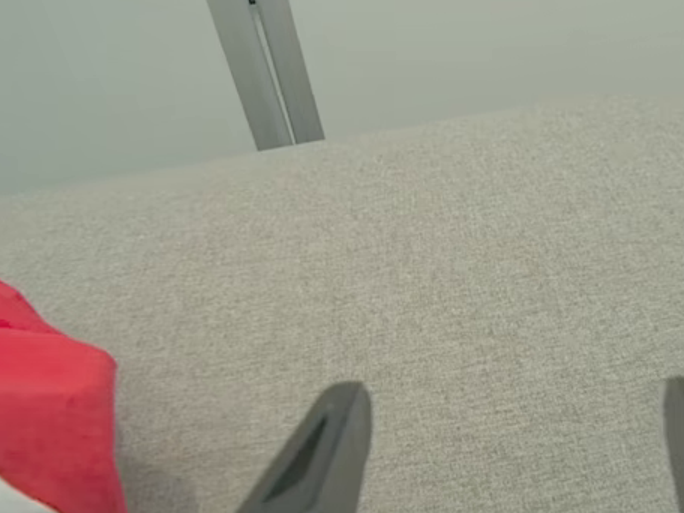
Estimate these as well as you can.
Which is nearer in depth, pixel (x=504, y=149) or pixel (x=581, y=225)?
Pixel (x=581, y=225)
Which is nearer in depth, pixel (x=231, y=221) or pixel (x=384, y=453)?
Pixel (x=384, y=453)
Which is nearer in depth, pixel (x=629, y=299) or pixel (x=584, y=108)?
Pixel (x=629, y=299)
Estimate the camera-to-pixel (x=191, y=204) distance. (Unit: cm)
43.2 cm
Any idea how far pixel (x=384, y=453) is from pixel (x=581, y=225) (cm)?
15.2 cm
